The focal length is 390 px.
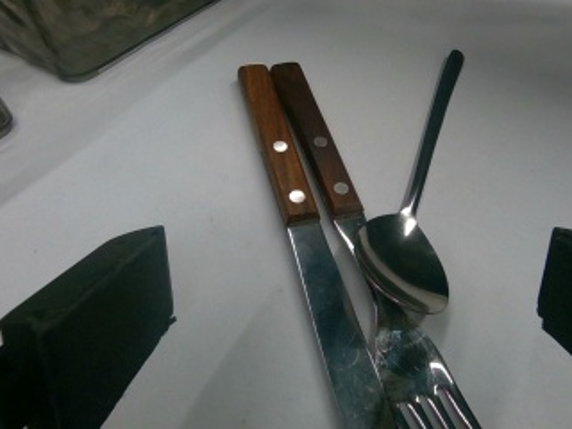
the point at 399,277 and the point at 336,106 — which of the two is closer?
the point at 399,277

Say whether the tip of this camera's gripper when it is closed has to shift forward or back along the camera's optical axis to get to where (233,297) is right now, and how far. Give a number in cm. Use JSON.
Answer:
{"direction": "forward", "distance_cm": 2.1}

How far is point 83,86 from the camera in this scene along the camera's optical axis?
0.196 meters

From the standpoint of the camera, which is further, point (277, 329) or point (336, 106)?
point (336, 106)

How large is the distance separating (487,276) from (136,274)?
12.3 cm

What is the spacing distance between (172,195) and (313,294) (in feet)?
0.232

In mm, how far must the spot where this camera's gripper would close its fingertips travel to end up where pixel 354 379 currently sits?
41

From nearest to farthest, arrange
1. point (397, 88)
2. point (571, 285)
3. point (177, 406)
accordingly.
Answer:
point (571, 285) → point (177, 406) → point (397, 88)

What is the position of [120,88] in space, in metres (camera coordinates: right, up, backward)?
(-0.081, 0.062, -0.197)

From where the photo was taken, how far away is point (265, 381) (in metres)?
0.117

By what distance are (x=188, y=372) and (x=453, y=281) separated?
0.314ft

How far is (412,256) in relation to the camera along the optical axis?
0.129 metres

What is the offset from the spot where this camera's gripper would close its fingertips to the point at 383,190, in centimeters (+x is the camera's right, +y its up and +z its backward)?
(2.3, 1.8, -5.2)

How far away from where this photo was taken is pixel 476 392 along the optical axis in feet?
0.380

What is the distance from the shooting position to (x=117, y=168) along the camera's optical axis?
166 mm

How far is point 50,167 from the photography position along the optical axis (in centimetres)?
16.5

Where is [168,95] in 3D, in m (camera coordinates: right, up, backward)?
(-0.057, 0.058, -0.195)

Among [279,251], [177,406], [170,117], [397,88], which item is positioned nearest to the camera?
[177,406]

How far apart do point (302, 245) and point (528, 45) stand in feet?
0.743

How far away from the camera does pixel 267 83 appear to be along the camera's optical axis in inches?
7.40

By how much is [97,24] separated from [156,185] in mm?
90

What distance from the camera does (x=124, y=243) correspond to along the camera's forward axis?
8.2cm

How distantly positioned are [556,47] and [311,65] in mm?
173

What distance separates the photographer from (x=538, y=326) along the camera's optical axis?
129 mm

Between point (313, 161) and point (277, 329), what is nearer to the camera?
point (277, 329)

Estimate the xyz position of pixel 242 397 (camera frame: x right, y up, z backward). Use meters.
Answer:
(-0.013, -0.054, -0.114)

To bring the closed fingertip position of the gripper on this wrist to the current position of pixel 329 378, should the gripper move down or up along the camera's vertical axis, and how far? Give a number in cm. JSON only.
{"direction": "down", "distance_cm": 4.0}
